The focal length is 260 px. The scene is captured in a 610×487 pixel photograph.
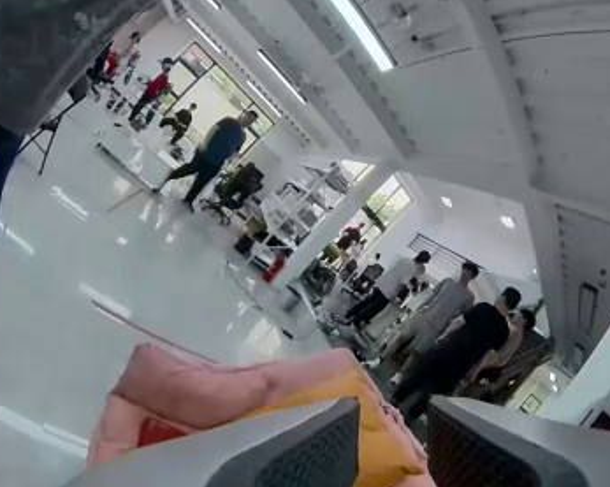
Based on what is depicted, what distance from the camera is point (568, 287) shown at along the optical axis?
2.311 metres

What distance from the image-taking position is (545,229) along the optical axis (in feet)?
6.185

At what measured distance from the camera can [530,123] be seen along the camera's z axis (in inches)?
59.19

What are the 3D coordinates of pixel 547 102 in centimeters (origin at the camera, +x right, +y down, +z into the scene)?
(158.1, -106.6, 124.5)

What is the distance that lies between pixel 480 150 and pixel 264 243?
3.245 m

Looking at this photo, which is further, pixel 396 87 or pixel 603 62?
pixel 396 87

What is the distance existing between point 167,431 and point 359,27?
8.449ft

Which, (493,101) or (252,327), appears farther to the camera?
(252,327)

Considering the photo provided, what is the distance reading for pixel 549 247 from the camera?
200.8cm

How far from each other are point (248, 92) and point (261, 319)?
12.902 ft

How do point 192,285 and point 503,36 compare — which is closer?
point 503,36

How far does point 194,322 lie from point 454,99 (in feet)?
9.739

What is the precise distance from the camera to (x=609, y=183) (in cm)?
110.7

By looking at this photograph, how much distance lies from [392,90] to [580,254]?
285.3 cm

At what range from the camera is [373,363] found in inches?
112.27

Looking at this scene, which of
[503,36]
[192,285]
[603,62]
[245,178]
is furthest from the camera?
[245,178]

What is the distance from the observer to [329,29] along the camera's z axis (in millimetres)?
2786

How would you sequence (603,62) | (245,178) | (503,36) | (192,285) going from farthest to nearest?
(245,178), (192,285), (503,36), (603,62)

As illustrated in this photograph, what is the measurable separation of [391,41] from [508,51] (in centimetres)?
124.9

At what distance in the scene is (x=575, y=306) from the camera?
2354 mm

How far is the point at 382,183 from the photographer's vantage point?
3.988m

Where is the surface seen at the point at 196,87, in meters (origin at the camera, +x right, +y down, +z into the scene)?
(-2.004, -2.667, 4.478)

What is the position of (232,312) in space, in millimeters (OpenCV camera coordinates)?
(-713, 647, 2626)
